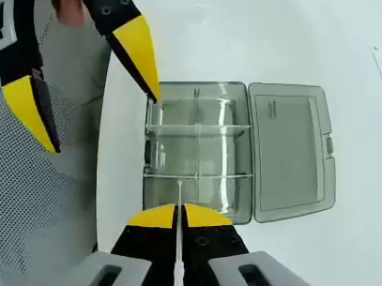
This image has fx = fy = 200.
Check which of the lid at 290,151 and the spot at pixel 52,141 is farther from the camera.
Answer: The lid at 290,151
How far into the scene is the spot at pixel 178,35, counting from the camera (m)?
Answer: 0.287 metres
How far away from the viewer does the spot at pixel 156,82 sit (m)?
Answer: 0.107 metres
